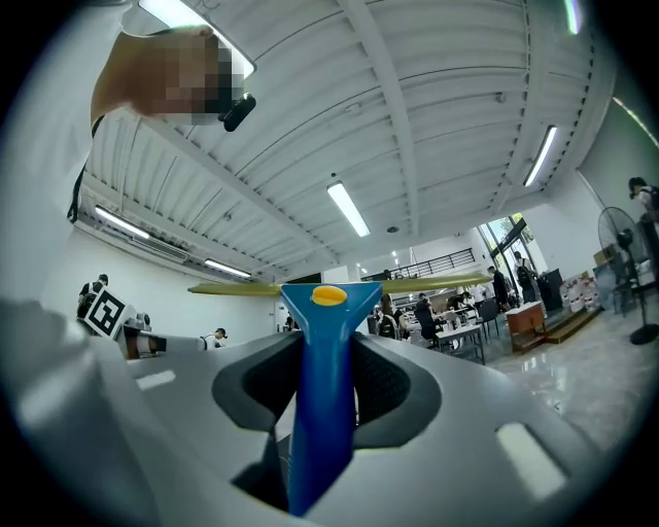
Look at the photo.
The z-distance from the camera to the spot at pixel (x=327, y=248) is 353.9 cm.
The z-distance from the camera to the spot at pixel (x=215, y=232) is 256.3 cm.
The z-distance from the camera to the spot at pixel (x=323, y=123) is 122.0 cm.
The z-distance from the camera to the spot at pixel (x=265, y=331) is 495.7 cm.
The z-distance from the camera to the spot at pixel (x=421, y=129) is 124.5 cm.
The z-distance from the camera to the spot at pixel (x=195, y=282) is 347.9 cm.
